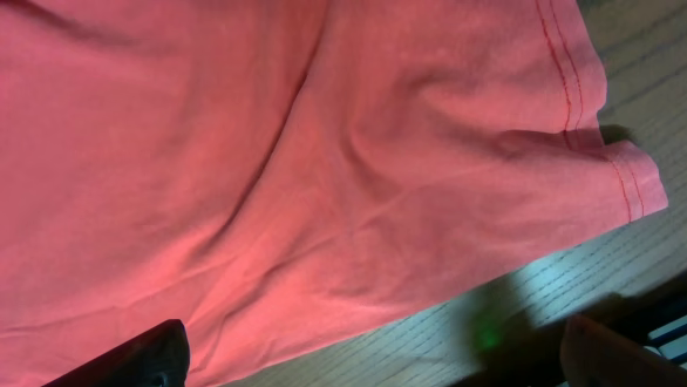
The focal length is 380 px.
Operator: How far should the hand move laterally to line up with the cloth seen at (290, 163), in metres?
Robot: 0.051 metres left, more or less.
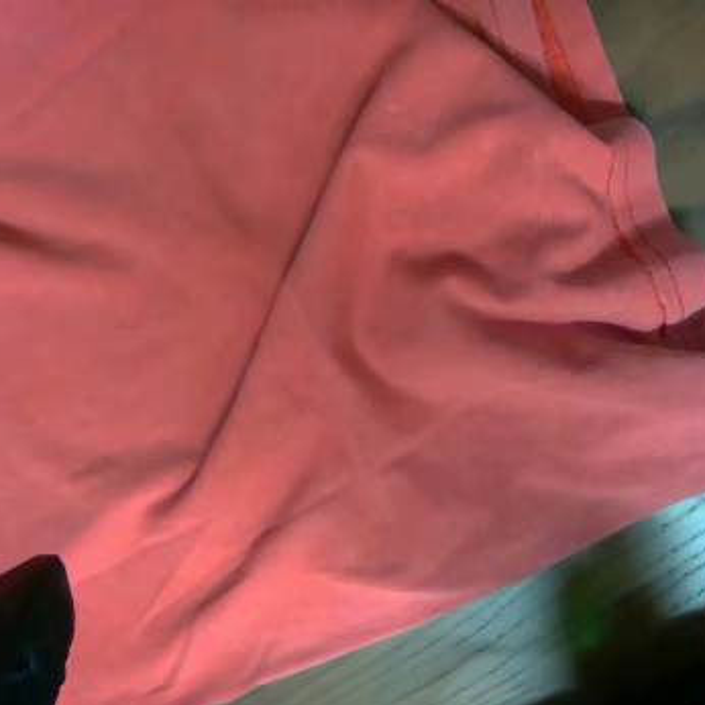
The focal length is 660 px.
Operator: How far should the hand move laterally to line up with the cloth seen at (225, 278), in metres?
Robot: 0.067 metres left, more or less.
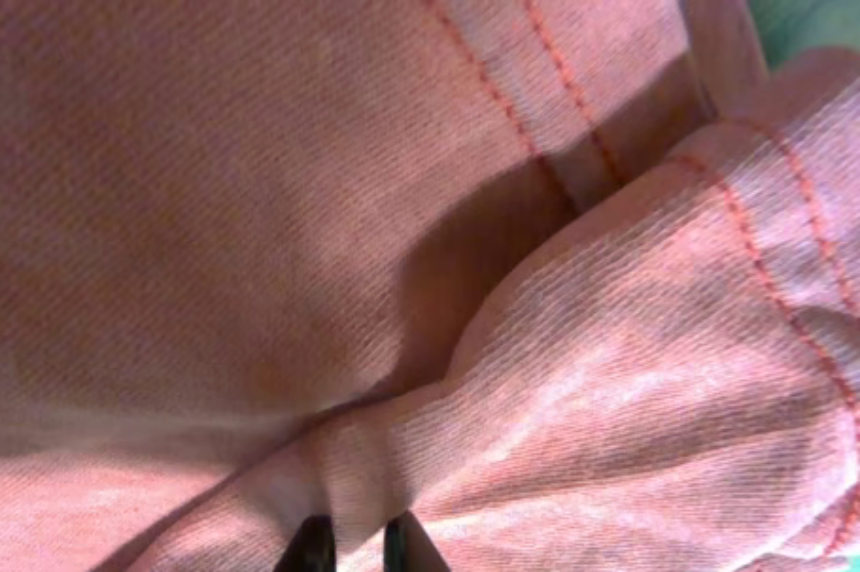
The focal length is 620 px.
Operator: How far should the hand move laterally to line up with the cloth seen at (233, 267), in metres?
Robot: 0.015 metres left, more or less.
